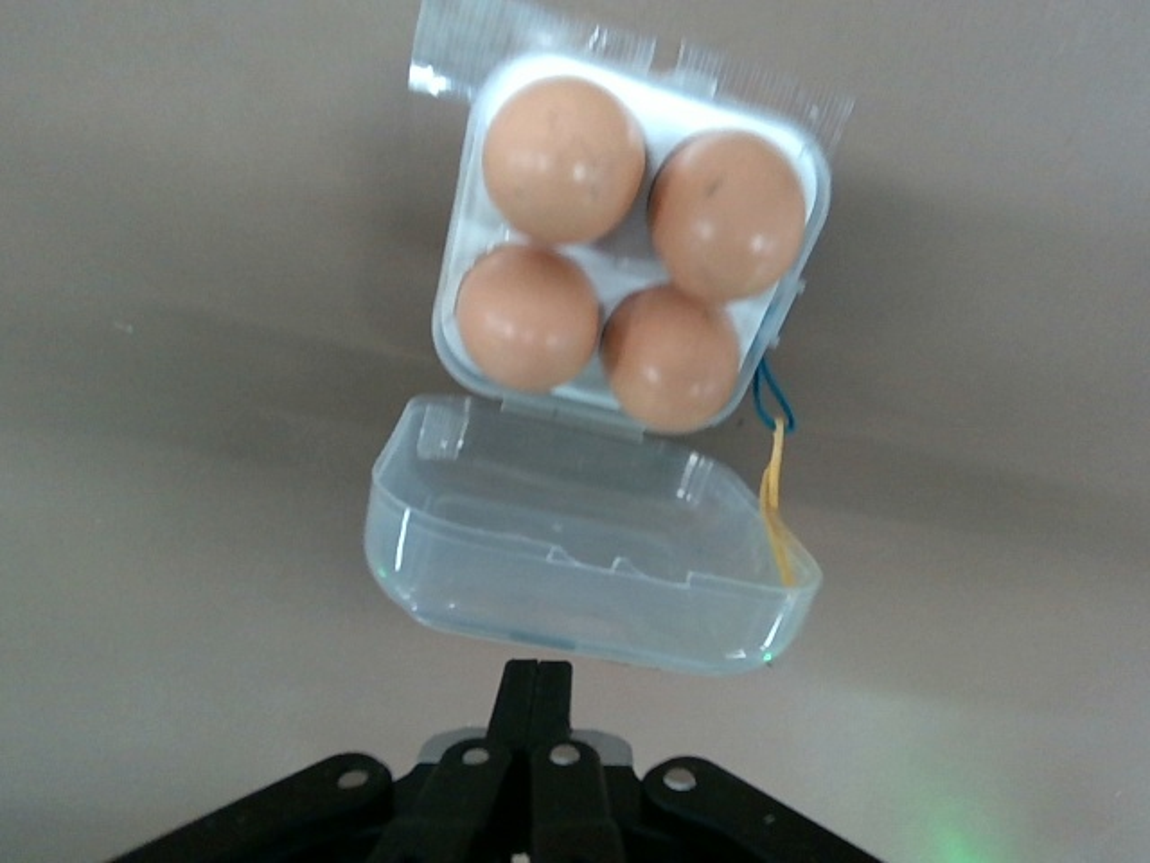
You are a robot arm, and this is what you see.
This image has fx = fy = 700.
**Question:** Quick check: width of the orange-brown egg seen at (565, 160)?
**Answer:** Approx. 4.2 cm

**Question:** What's the distance from my viewpoint to the box seen at (811, 182)?
**Answer:** Approx. 21.6 cm

